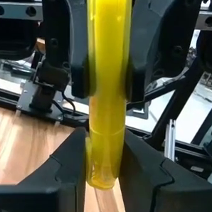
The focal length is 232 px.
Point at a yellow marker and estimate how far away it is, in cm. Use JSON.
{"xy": [107, 77], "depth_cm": 6.9}
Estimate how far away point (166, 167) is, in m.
0.069
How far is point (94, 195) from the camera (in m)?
0.442
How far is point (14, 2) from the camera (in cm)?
14.1
